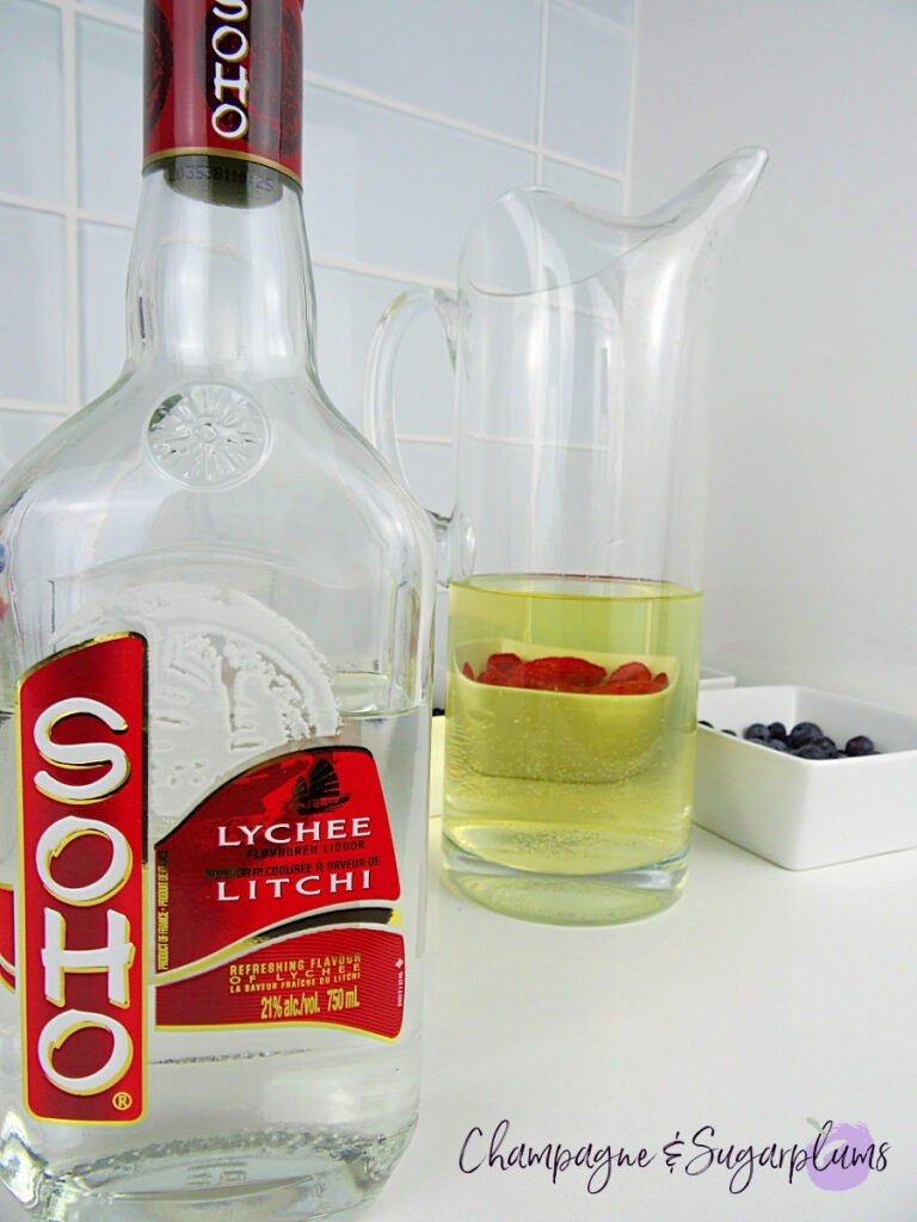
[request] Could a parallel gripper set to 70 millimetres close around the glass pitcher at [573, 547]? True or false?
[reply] False
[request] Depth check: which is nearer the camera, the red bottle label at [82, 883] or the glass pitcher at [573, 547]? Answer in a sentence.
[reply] In the comparison between the red bottle label at [82, 883] and the glass pitcher at [573, 547], the closer to the camera is the red bottle label.
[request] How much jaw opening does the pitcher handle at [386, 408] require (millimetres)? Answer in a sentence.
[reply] The estimated width of the pitcher handle at [386, 408] is 37 millimetres.
